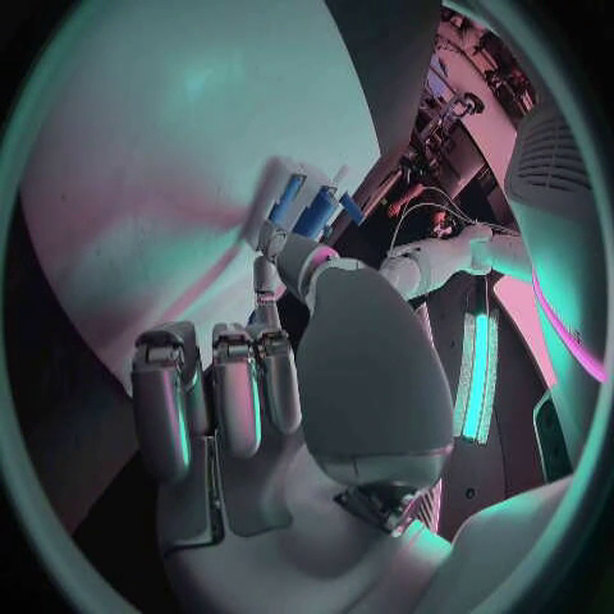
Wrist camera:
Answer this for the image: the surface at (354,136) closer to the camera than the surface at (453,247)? yes
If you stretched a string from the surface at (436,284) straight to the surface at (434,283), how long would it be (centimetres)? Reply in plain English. It's about 0.8 cm.
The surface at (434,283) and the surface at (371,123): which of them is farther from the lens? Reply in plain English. The surface at (434,283), by depth.
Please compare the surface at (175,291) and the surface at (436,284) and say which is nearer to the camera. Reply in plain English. The surface at (175,291) is closer to the camera.
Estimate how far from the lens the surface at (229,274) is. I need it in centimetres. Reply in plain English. Approximately 13.6 cm.
